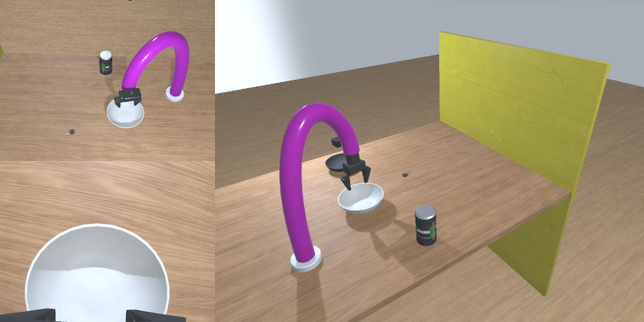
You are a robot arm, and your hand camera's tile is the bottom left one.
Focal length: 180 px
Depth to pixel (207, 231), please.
about 25.2 centimeters
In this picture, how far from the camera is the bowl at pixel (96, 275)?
about 23.9 centimeters
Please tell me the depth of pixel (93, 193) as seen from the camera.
about 24.4 centimeters
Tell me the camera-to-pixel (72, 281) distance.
about 23.7 centimeters
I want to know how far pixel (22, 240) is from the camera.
about 23.8 centimeters
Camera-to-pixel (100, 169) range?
about 24.5 centimeters
